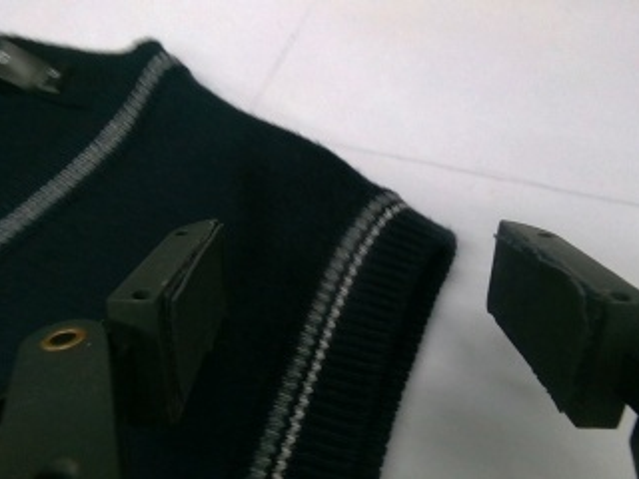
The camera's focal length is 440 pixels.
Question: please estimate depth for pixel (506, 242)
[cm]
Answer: approximately 9.3 cm

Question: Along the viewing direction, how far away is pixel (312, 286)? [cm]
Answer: approximately 12.0 cm

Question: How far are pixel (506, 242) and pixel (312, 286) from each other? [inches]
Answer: approximately 2.0 in

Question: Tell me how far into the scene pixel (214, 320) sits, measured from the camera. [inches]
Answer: approximately 3.7 in

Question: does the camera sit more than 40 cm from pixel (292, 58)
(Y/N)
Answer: N

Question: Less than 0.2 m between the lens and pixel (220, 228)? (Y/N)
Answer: Y

